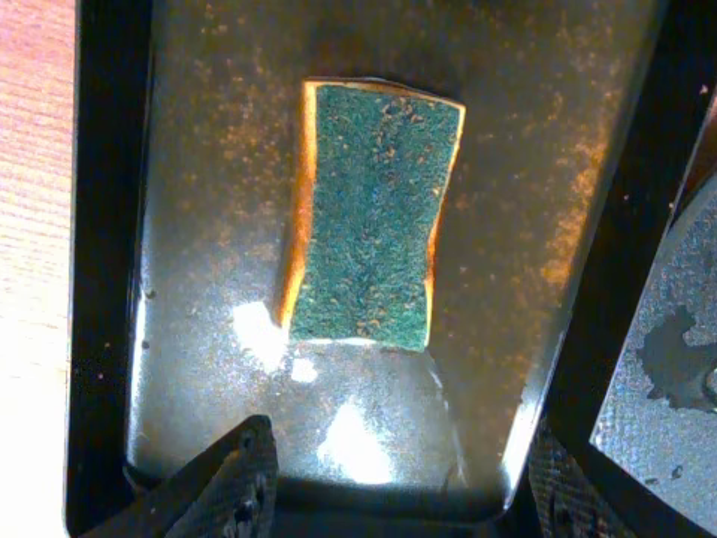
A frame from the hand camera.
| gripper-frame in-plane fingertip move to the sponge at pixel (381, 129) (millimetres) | 7 to the left / 45 up |
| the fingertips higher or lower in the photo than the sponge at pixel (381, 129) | lower |
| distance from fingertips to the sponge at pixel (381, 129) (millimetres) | 98 |
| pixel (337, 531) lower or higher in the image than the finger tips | lower |
